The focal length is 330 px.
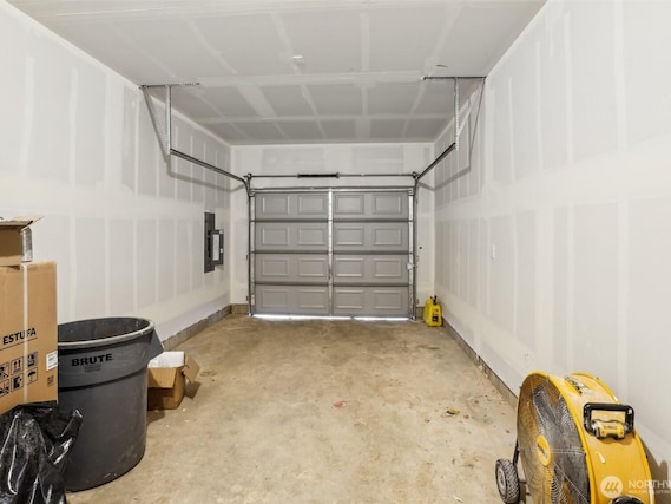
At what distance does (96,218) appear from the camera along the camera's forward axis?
9.13 ft

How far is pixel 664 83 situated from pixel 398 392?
250cm

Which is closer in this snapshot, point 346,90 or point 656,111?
point 656,111

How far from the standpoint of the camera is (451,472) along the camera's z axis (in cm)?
185

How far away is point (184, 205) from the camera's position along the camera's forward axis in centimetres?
421

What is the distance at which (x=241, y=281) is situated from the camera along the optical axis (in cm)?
578

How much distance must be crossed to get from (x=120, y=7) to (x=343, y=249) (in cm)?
408

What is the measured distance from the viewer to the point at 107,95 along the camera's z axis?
9.55 feet

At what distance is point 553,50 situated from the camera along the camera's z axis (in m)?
2.07

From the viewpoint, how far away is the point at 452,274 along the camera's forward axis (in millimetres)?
4450

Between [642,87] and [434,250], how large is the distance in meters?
4.13

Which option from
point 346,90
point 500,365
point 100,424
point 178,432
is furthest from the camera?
point 346,90

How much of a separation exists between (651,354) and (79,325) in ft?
9.68

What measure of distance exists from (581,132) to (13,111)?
3.40m

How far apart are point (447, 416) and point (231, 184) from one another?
4.75 meters

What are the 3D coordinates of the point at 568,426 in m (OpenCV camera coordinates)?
(0.85, 0.63, 1.22)

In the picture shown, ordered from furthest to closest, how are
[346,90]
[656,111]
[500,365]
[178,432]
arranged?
1. [346,90]
2. [500,365]
3. [178,432]
4. [656,111]

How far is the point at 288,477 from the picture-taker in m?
1.81

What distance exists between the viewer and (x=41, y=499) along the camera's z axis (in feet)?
3.96

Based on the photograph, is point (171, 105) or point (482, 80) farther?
point (171, 105)

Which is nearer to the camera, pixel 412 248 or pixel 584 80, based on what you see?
pixel 584 80

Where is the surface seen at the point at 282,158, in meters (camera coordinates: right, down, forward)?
(-0.90, -1.58, 5.66)

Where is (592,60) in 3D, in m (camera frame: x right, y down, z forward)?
(1.31, -0.97, 1.72)
